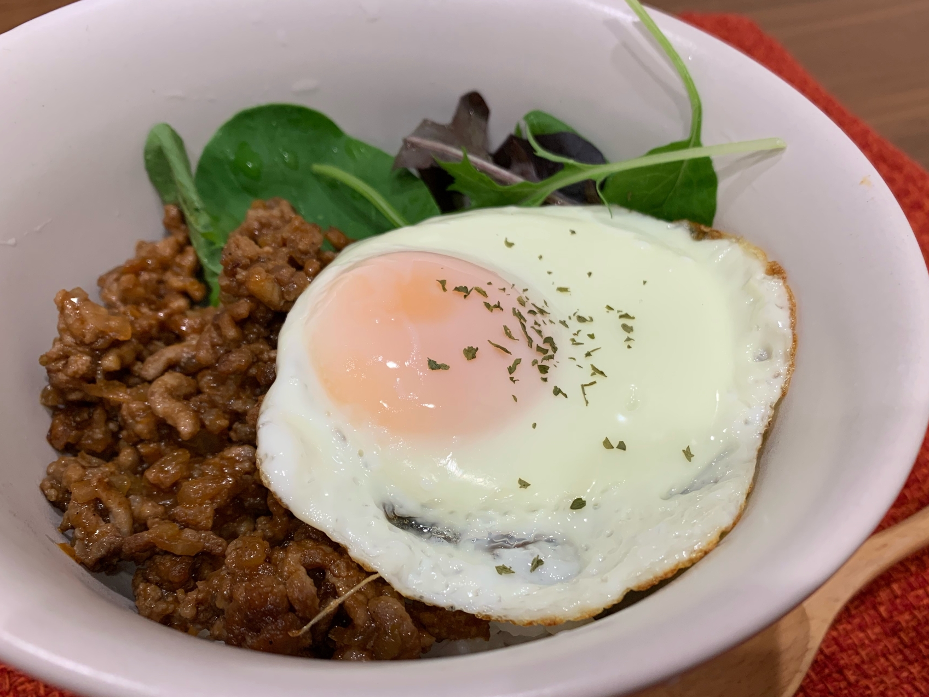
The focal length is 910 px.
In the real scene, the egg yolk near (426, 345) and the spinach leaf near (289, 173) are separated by 60 mm, point to point.
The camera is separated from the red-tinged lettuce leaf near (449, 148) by 182 mm.
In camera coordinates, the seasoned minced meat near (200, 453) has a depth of 163 mm.
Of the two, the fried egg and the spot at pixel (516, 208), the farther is the spot at pixel (516, 208).
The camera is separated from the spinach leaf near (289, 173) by 190 mm.
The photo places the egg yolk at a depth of 157 mm.
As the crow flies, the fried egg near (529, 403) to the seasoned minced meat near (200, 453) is 60 mm.
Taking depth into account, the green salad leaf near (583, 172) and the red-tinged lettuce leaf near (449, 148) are 29 mm apart.
